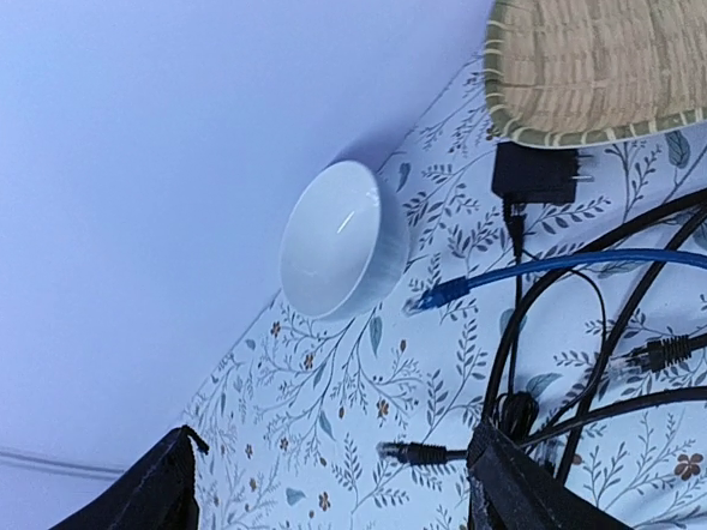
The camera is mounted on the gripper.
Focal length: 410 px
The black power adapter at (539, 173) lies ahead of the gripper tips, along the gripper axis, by 0.146 m.
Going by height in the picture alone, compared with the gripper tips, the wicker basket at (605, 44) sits higher.
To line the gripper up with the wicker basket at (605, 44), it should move 0.183 m right and 0.117 m up.
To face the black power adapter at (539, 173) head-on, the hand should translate 0.123 m right and 0.032 m up.
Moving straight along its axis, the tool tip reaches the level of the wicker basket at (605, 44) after 0.175 m.
